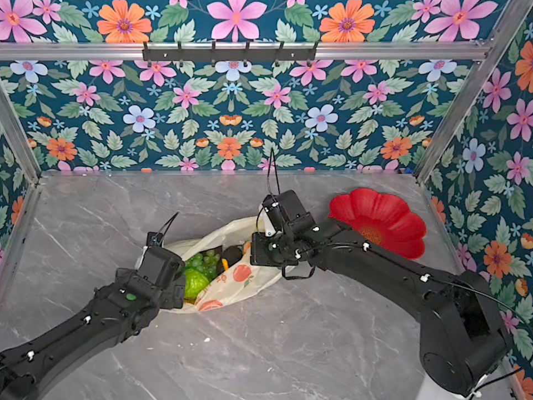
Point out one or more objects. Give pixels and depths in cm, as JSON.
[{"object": "black hook rail", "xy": [214, 54], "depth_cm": 94.4}]
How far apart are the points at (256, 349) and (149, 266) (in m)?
0.371
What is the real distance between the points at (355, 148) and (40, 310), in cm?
96.3
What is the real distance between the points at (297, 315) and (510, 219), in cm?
53.2
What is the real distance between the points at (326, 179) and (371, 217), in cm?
18.3
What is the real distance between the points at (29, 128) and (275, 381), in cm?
92.2
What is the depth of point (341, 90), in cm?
105.6
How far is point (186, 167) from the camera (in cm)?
125.8
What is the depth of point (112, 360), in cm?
88.3
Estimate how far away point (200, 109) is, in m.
1.104
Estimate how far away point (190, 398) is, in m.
0.833
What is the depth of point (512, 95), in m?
0.913
